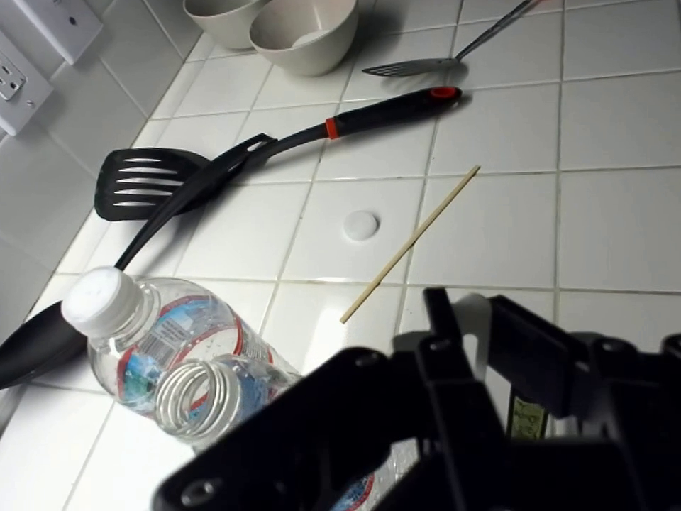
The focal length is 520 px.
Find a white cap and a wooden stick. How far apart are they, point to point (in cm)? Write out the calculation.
White cap: pixel (101, 300), depth ≈ 20.4 cm
Wooden stick: pixel (464, 182), depth ≈ 44.5 cm
Gap in the image plane ≈ 20.0 cm
Depth gap = 44.5 − 20.4 = 24.1 cm
Straight-line distance = √(gap in the image plane² + depth gap²) = √(20.0² + 24.1²) = 31.3 cm
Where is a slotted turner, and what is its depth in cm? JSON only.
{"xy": [420, 66], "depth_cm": 54.3}
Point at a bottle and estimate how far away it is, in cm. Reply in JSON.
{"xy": [155, 321], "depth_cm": 22.2}
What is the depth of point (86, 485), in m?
0.39
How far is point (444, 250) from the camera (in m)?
0.41
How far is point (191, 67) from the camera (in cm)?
70.5
